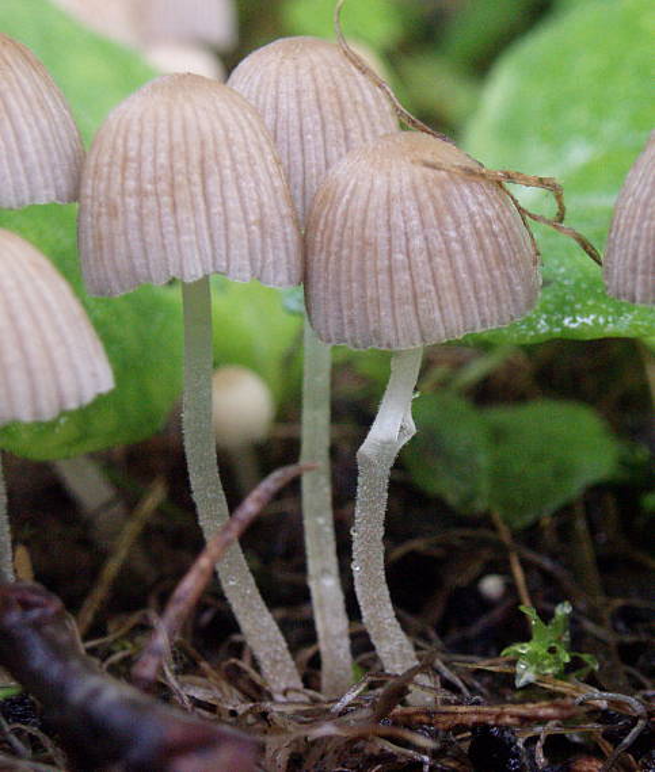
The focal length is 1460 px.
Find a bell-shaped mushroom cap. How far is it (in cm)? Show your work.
Location: (414, 248)
Opposite edges: (308, 237), (536, 262)
Apparent size = √((536 - 308)² + (262 - 237)²) = 229 px
Real size ≈ 1.2 cm
Depth = focal length · real size / apparent size = 1460 · 1.2 / 229 = 7.7 cm
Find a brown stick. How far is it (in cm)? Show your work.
Location: (205, 572)
Opposite edges: (132, 677), (297, 463)
Apparent size = √((297 - 132)² + (677 - 463)²) = 270 px
Real size ≈ 1.3 cm
Depth = focal length · real size / apparent size = 1460 · 1.3 / 270 = 7.0 cm
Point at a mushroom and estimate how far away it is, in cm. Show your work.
Location: (309, 145)
Opposite edges: (304, 37), (331, 692)
Apparent size = √((331 - 304)² + (692 - 37)²) = 656 px
Real size ≈ 3.7 cm
Depth = focal length · real size / apparent size = 1460 · 3.7 / 656 = 8.2 cm
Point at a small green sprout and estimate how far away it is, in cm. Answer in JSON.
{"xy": [547, 648], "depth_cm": 8.8}
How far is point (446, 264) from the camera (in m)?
0.07
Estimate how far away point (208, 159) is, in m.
0.07
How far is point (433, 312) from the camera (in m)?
0.07
